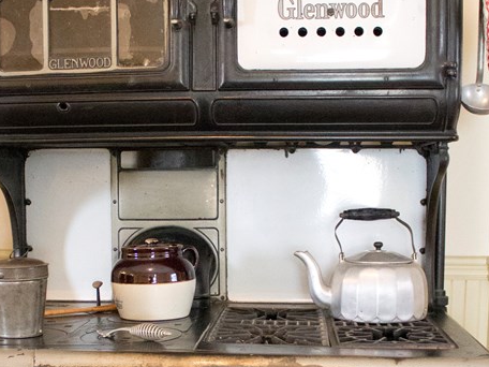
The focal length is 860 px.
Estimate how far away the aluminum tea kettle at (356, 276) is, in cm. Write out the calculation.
Edges: (294, 255), (417, 255)
Actual span ≈ 29.2 cm
Span in the image = 417 − 294 = 123 px
Distance = focal length × actual span / span in the image = 860 × 29.2 / 123 = 204.2 cm
